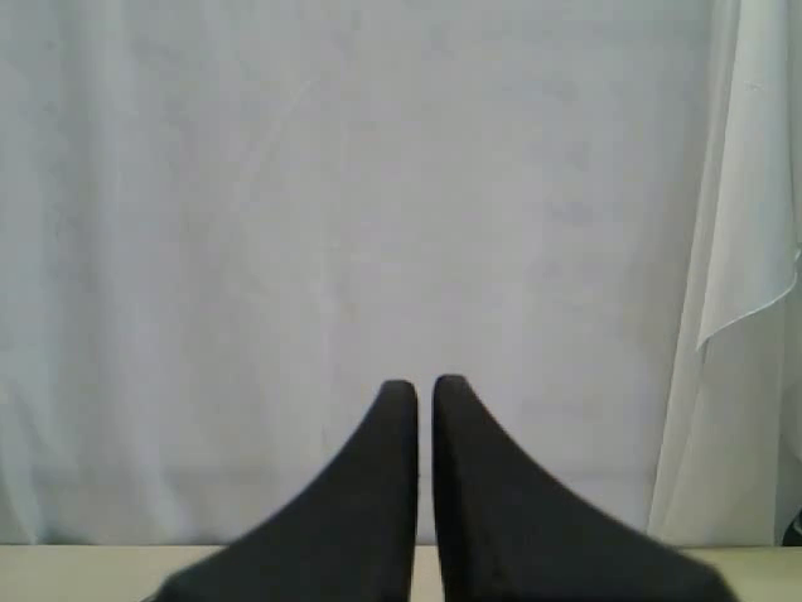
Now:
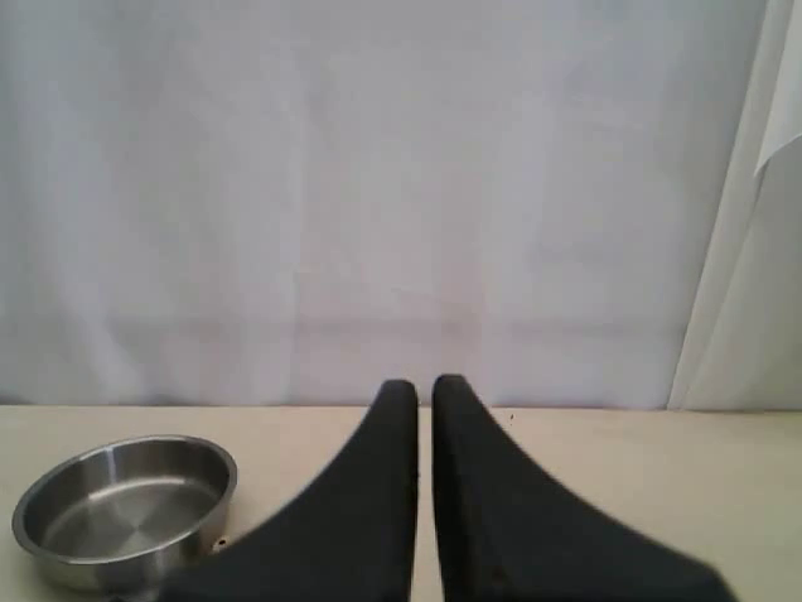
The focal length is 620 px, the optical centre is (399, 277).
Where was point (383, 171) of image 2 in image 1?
[396, 345]
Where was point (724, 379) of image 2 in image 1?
[692, 518]
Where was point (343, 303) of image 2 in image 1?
hidden
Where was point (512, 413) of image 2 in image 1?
hidden
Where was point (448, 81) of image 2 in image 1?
[447, 276]
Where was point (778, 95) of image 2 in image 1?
[707, 292]
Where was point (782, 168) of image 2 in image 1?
[720, 342]
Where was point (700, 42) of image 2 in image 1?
[644, 246]
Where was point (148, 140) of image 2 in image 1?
[208, 324]
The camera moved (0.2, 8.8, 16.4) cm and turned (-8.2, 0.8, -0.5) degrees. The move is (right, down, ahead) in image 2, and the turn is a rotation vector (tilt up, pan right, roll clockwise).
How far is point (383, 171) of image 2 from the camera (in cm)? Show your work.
Same point in image 1: (396, 345)
Lens distortion: small
Without the rotation = (396, 345) rotated by (8.2, -0.8, 0.5) degrees = (387, 256)
Parallax in y = 256 - 171 = 85 px
Pixels from centre = 256 - 277 = -21 px
Depth = (focal length × move down - pixels from centre × move ahead) / parallax = (620 × 8.8 - (-21) × 16.4) / 85 = (5456 - (-344.4)) / 85 = 5800.4 / 85 = 68.2 cm
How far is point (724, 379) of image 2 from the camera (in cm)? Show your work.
Same point in image 1: (692, 518)
Lens distortion: small
Without the rotation = (692, 518) rotated by (8.2, -0.8, 0.5) degrees = (667, 422)
Parallax in x = 667 - 724 = -57 px
Pixels from centre = 667 - 399 = 268 px
Depth = (focal length × move right - pixels from centre × move ahead) / parallax = (620 × 0.2 - 268 × 16.4) / (-57) = (124 - 4395.2) / (-57) = -4271.2 / (-57) = 74.9 cm
